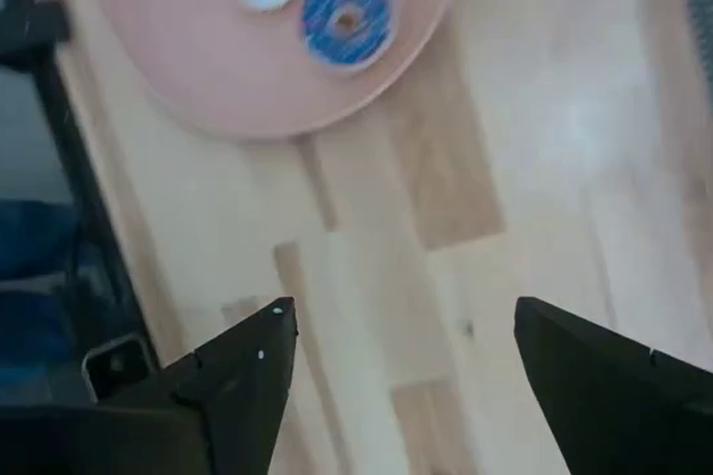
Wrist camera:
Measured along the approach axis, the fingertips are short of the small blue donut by 0.144 m.
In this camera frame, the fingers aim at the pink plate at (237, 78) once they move up.
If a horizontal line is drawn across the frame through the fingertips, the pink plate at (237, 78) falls above it.
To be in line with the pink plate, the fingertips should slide 0.083 m left.
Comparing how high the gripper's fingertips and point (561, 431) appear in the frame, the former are higher.
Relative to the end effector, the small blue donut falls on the left.
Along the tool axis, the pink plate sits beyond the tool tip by 0.160 m.
